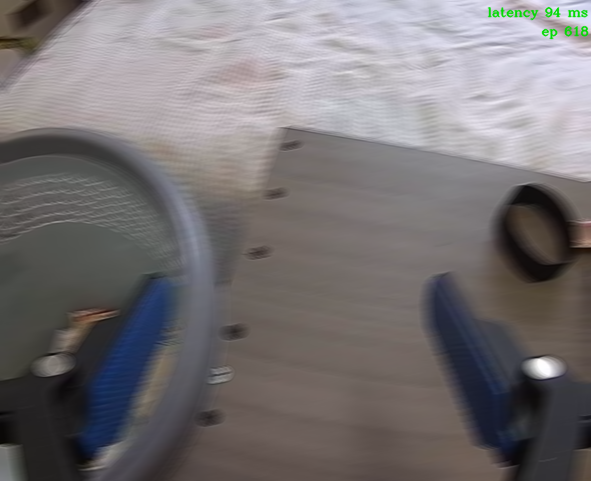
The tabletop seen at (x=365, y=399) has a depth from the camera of 19.1 cm.
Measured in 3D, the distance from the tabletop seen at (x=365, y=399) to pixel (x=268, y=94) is 36.8 cm.
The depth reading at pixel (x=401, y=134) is 42.8 cm.
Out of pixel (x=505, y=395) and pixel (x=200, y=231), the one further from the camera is pixel (x=200, y=231).
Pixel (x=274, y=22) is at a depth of 54.9 cm.
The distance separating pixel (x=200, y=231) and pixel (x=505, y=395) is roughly 17.8 cm.
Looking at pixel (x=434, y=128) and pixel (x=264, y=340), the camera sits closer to pixel (x=264, y=340).
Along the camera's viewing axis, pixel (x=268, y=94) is 45.9 cm out.
